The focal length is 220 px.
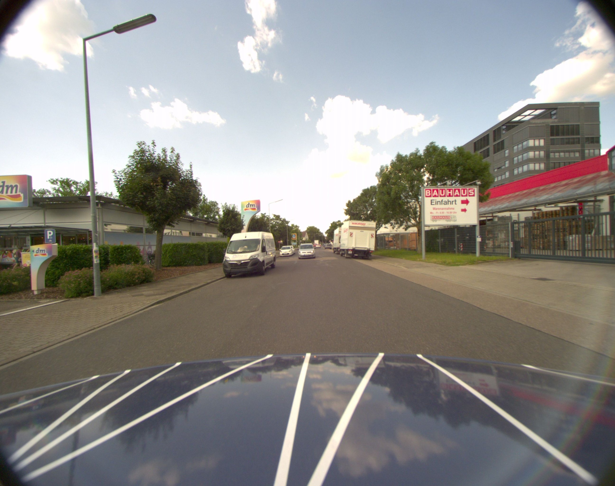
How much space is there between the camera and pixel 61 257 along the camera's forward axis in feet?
27.2

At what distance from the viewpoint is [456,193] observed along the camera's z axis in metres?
16.2

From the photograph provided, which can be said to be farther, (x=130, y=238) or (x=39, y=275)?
(x=130, y=238)

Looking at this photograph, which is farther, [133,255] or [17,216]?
[17,216]

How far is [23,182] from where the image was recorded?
13.2m

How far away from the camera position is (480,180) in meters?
16.9

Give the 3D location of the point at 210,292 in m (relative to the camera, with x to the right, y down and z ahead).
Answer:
(-3.89, 1.84, 8.56)

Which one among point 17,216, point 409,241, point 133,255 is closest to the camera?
point 133,255

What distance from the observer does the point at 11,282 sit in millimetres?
7472

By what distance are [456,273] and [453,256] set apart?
7995 millimetres

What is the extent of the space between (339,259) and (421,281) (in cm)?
1158

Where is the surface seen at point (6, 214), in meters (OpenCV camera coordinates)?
(-21.24, -2.19, 15.18)

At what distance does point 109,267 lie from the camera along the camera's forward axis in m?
9.58

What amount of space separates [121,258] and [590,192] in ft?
108

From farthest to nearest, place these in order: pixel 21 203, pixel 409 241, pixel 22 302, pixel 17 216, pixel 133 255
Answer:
pixel 409 241, pixel 17 216, pixel 21 203, pixel 133 255, pixel 22 302

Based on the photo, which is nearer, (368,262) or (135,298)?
(135,298)

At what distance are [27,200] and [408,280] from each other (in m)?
22.3

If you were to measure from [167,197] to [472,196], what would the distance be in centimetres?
2087

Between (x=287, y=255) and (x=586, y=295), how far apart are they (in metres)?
25.6

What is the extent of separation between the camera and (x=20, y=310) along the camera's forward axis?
617 centimetres

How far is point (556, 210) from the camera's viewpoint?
2438cm

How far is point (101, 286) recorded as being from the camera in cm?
747

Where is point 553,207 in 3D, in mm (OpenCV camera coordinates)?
(23420, -3586, 20681)
